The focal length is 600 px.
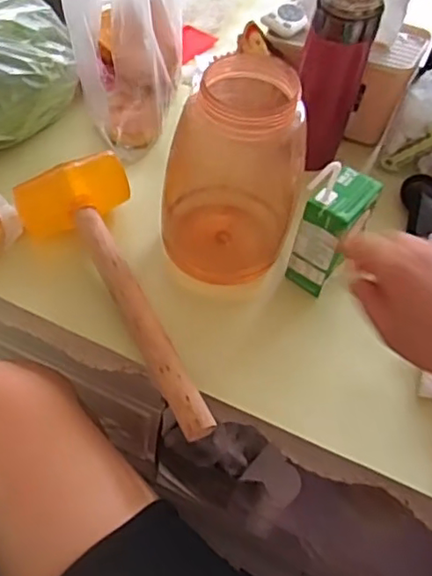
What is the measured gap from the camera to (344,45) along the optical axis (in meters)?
0.615

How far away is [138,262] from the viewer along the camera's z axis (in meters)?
0.636

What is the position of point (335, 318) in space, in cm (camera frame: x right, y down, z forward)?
(11.1, 2.9, 60.5)

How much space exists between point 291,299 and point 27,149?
0.357 m

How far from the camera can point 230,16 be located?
2.957 ft

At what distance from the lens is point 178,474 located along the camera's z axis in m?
0.803

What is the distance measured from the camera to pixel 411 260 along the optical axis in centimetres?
38.8

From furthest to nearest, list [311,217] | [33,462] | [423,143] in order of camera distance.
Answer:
[423,143]
[311,217]
[33,462]

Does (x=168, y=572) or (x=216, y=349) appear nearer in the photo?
(x=168, y=572)

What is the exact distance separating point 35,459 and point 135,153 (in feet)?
1.232

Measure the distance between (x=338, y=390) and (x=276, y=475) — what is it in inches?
9.45

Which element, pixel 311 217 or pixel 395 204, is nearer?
pixel 311 217

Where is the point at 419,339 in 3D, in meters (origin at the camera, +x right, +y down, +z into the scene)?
(0.119, 0.030, 0.384)

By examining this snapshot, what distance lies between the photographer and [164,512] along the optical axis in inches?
21.28

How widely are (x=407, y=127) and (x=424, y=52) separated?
9.9cm

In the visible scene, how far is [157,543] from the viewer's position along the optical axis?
0.526 meters

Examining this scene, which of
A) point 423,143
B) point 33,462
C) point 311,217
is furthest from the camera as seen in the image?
point 423,143

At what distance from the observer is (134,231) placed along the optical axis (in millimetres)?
654

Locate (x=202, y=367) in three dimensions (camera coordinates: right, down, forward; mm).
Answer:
(-16, 75, 572)

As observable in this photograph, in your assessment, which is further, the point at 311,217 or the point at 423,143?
the point at 423,143

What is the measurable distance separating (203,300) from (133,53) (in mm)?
282

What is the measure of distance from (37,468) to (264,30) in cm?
54.4

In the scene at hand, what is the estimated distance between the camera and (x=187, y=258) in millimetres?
620
